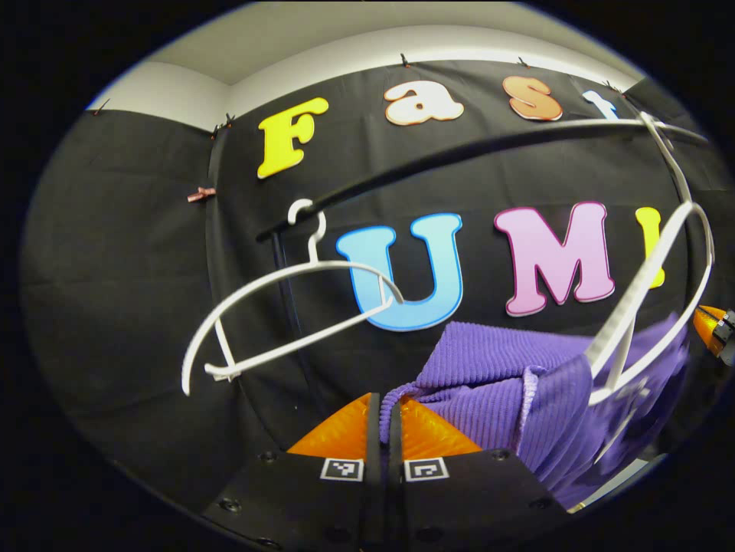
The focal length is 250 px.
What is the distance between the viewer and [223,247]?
733mm

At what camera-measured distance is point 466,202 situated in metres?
0.548

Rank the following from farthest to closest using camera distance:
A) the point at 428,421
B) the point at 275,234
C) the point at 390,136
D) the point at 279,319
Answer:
1. the point at 279,319
2. the point at 390,136
3. the point at 275,234
4. the point at 428,421

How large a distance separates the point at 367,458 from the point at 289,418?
34.88 inches

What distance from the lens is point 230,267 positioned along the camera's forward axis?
73.1cm

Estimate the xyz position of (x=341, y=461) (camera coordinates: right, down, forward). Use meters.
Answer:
(-0.011, 0.075, 0.064)

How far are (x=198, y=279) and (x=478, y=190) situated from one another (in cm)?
88.4

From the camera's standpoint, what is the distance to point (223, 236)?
73.1cm

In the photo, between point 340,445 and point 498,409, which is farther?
point 498,409

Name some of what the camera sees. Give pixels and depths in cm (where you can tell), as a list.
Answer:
- black rail (467, 153): 14.3 cm
- white hanger (659, 284)
- purple ribbed garment (506, 383): 11.5 cm

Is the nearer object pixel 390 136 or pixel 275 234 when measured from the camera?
pixel 275 234

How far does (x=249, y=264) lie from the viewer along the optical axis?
713 millimetres

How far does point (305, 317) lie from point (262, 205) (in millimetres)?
410

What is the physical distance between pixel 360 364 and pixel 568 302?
0.618 metres

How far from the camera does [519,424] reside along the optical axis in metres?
0.089

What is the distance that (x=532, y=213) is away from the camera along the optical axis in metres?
0.498

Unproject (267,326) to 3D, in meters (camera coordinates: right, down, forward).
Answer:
(-0.319, 0.182, 0.717)

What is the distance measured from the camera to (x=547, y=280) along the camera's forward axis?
50.5 centimetres
